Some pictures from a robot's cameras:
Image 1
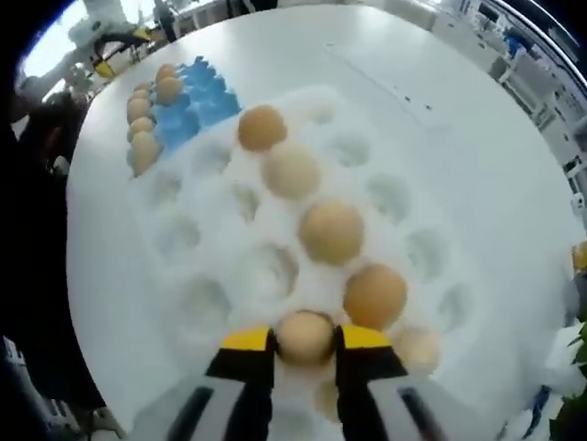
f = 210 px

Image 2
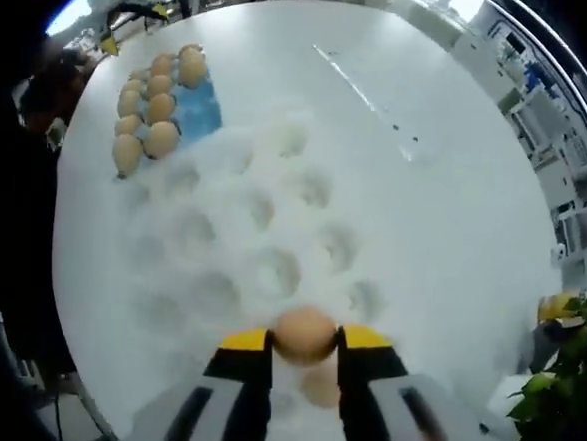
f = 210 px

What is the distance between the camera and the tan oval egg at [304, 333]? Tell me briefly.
That's 9.4 centimetres.
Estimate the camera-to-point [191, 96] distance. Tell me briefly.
About 20.4 centimetres from the camera.
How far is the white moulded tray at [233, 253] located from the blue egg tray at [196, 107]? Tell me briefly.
Approximately 17.6 centimetres.
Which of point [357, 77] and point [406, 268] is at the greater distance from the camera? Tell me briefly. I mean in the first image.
Point [357, 77], I'd say.
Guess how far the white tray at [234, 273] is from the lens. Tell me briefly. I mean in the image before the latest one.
About 13.0 centimetres.
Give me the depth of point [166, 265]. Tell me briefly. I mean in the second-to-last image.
13.6 centimetres, roughly.
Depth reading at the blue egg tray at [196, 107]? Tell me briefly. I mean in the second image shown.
About 19.9 centimetres.
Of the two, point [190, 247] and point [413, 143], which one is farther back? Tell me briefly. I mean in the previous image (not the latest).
Point [413, 143] is further away.
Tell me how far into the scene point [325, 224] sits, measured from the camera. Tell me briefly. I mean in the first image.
Estimated at 12.0 centimetres.
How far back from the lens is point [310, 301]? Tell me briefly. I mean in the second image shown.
Estimated at 15.6 centimetres.
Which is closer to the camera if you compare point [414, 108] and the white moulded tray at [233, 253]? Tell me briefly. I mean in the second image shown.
It looks like the white moulded tray at [233, 253] is nearer.
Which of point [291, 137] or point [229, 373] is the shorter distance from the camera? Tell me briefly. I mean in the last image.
That would be point [229, 373].
